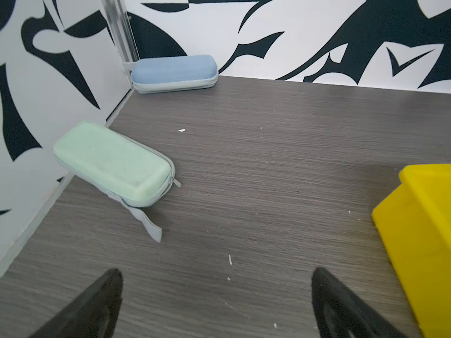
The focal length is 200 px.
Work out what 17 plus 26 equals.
17 plus 26 equals 43.
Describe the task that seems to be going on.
The robot or hand-held gripper seems to be picking up zippered cases, perhaps to put them in a yellow container.
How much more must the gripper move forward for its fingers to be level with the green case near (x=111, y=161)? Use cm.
16.7cm
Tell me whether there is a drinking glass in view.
No, there is no drinking glass in view.
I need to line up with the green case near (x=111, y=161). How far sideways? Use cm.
12.3cm to the left
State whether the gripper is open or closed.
It is open.
